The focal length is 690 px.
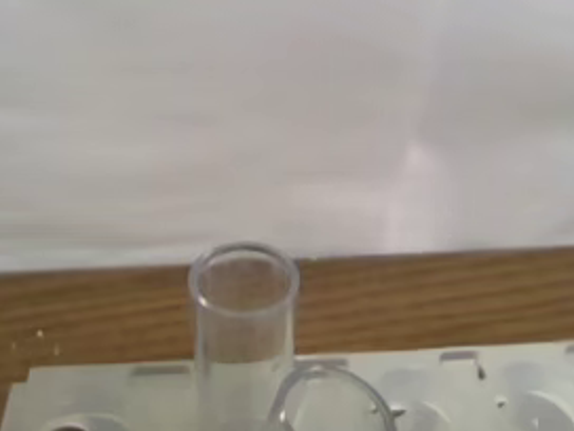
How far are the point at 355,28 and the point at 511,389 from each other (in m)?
0.156

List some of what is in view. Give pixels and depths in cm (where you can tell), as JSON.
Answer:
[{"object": "test tubes", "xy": [239, 311]}, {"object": "white rack", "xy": [104, 417], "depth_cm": 13.4}]

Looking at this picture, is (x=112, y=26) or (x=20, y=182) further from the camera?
(x=20, y=182)

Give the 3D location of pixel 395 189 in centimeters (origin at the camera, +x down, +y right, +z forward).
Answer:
(-1.2, 4.7, 30.1)

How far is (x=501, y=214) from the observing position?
323mm

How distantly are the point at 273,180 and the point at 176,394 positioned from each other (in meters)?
0.156

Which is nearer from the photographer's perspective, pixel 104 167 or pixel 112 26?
pixel 112 26

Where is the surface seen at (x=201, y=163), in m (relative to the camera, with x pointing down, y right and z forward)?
(-0.022, -0.035, 0.280)

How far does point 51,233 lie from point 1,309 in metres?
0.037

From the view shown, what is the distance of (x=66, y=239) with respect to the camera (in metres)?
0.294

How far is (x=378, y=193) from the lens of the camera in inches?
11.78

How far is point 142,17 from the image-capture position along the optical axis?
0.244m

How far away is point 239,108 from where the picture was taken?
0.271m

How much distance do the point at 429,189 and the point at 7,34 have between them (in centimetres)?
18.6

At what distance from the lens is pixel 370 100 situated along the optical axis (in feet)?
0.912

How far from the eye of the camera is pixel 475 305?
30.4cm

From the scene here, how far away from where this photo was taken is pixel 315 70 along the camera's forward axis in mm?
266

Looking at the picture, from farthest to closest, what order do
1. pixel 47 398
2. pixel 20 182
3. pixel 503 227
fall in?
pixel 503 227
pixel 20 182
pixel 47 398
